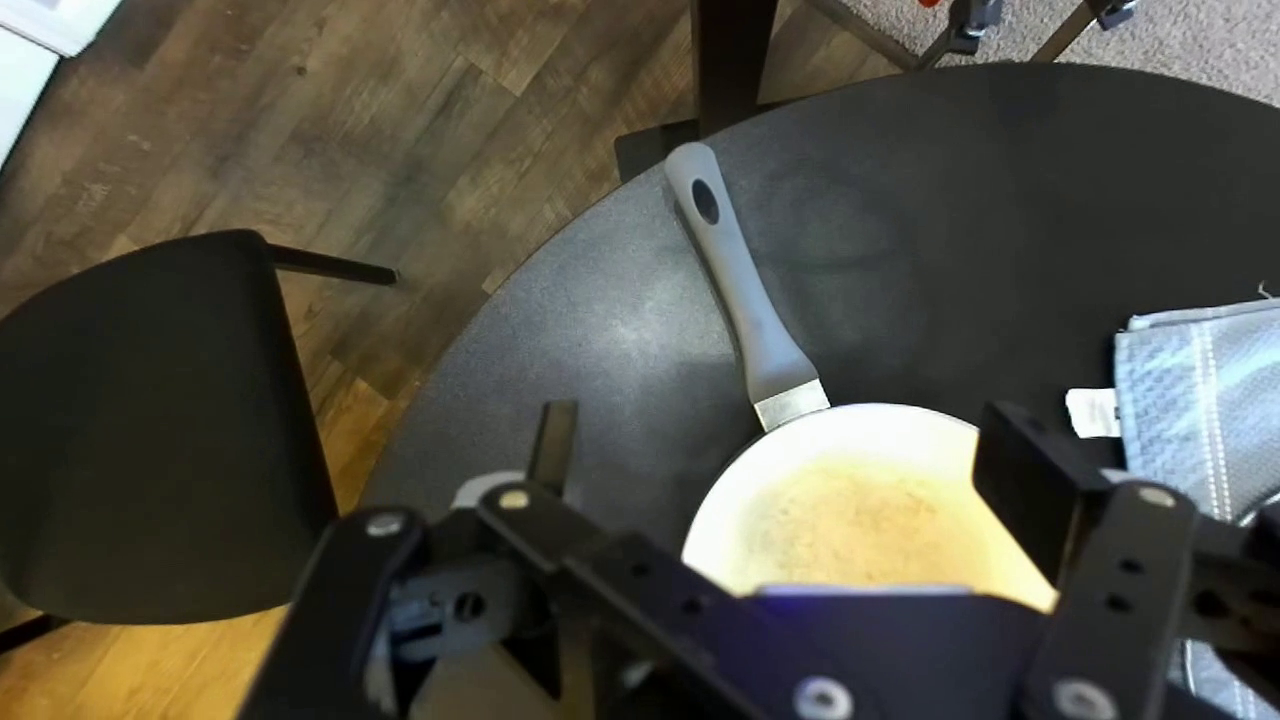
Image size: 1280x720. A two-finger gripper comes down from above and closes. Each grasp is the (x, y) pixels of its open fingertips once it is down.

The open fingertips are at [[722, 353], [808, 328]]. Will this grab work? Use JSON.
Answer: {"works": true}

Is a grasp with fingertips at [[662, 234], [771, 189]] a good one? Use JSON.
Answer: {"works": false, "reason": "off_balance"}

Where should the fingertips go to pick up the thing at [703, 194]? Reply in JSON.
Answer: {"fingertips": [[725, 373], [809, 334]]}

